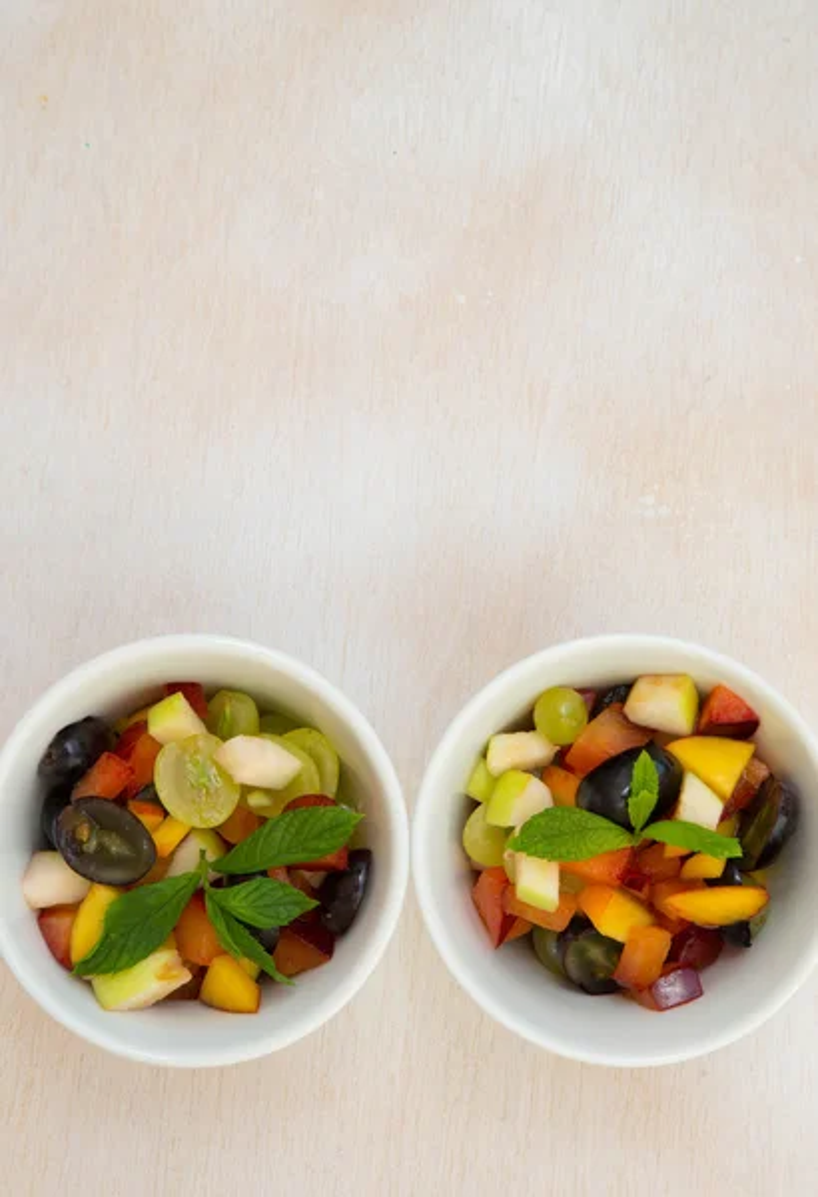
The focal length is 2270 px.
> Camera-to-halved grape located at <196, 783> range? Use cm. Use a full sentence.
The camera sees the halved grape located at <196, 783> at a depth of 58.5 centimeters.
> Camera-to-diced peach located at <719, 904> range? Use cm. Use a full sentence.
The camera sees the diced peach located at <719, 904> at a depth of 59.0 centimeters.
> Camera-to-fruit salad located at <194, 850> range? Use cm. Use a full sentence.
The camera sees the fruit salad located at <194, 850> at a depth of 59.2 centimeters.
> Camera-to-mint sprig located at <224, 904> range? Use cm. Use a full sentence.
The camera sees the mint sprig located at <224, 904> at a depth of 57.7 centimeters.
> Camera-to-dark purple grape located at <619, 781> range? Use cm. Use a full sentence.
The camera sees the dark purple grape located at <619, 781> at a depth of 58.2 centimeters.
> Camera-to-point at <362, 316> range? Use cm. Use a full sentence.
The camera sees the point at <362, 316> at a depth of 69.1 centimeters.
